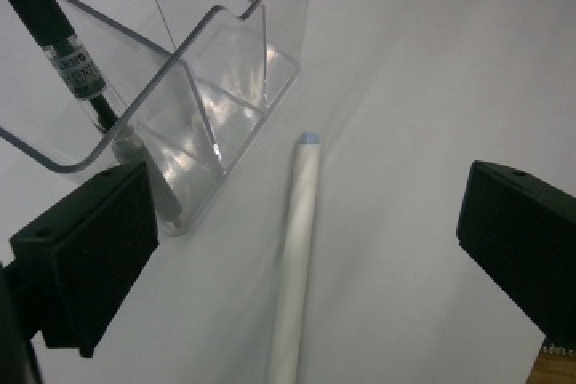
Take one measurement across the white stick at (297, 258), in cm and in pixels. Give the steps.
True span ≈ 1.3 cm
Opposite edges: (283, 257), (308, 260)
Span in the image = sqrt((308 - 283)^2 + (260 - 257)^2) = 25 px
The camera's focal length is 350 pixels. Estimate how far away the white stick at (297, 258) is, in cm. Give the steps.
Depth = focal length * true span / span in the image = 350 * 1.3 / 25 = 18.2 cm
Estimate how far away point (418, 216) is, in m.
0.19
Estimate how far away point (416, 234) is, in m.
0.18
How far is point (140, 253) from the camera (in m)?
0.08
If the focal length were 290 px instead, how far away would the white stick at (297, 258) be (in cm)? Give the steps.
Depth = focal length * true span / span in the image = 290 * 1.3 / 25 = 15.1 cm
